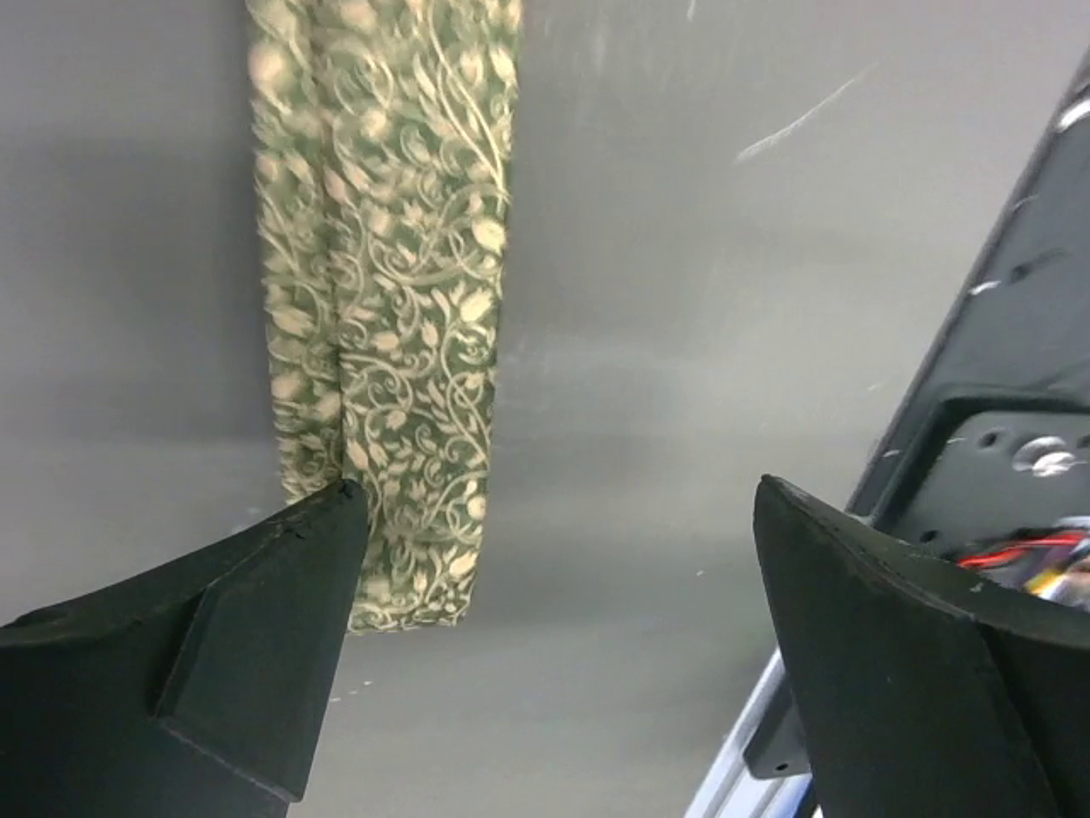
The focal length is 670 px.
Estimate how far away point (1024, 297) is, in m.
0.182
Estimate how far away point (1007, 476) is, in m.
0.211
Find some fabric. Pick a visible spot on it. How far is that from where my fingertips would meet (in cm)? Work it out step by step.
Where the fingertips would meet: at (557, 496), depth ≈ 14.9 cm
Fabric: at (384, 97), depth ≈ 10.6 cm
Forward = object depth - fingertip depth = 10.6 - 14.9 = -4.3 cm
Right of the fingertips ≈ -2.8 cm
Down from the fingertips ≈ -6.9 cm
Straight-line distance = sqrt(forward^2 + right^2 + down^2) = sqrt((-4.3)^2 + (-2.8)^2 + (-6.9)^2) = 8.6 cm
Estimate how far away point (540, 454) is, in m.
0.178
